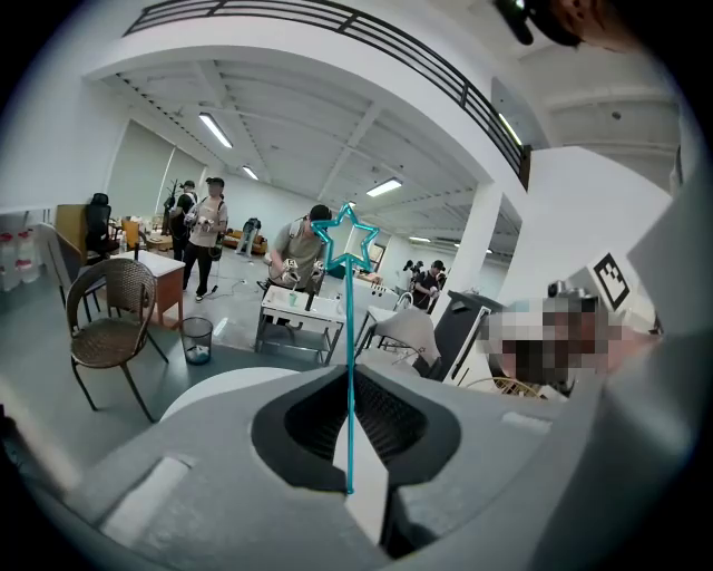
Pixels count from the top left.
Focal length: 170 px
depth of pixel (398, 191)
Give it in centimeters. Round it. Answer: 345 centimeters
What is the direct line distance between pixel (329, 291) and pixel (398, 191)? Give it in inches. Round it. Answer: 118 inches
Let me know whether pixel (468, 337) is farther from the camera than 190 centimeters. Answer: No
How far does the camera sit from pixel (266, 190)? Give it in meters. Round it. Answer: 4.64 meters
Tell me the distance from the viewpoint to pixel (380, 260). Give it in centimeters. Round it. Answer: 513 centimeters
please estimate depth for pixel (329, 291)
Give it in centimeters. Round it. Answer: 446 centimeters
